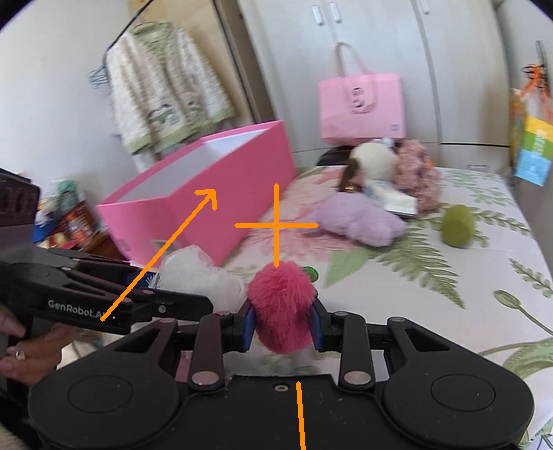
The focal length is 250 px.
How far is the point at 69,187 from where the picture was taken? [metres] about 1.028 m
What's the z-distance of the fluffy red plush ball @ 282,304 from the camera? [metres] about 0.123 m
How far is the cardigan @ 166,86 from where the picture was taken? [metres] about 0.902 m
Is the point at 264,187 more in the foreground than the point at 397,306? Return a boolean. false
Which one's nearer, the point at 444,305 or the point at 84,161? the point at 444,305
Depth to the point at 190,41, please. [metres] about 0.910 m
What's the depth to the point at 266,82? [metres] about 0.979 m
